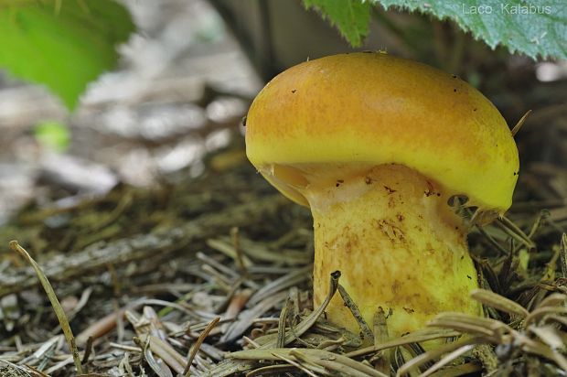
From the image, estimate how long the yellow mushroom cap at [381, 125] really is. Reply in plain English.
close to 4.1 centimeters
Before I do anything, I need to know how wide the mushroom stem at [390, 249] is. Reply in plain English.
Something like 2.7 centimeters.
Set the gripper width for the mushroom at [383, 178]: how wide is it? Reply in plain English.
4.5 centimeters, roughly.
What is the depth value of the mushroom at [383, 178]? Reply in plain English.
13.9 centimeters or so.
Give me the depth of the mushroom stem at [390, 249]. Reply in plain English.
Its depth is about 13.9 centimeters.
